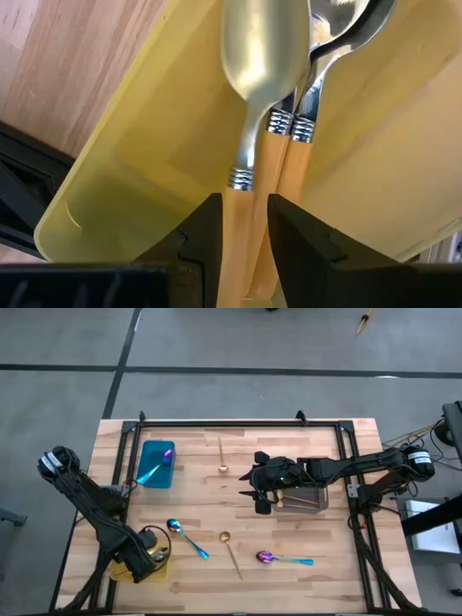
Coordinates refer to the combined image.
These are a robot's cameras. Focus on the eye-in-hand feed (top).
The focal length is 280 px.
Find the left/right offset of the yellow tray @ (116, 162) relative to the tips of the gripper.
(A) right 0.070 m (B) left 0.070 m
(B)
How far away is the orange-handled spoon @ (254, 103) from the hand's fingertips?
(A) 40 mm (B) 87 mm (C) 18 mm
(A)
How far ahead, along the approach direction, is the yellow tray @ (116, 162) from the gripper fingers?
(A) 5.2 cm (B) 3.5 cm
(A)
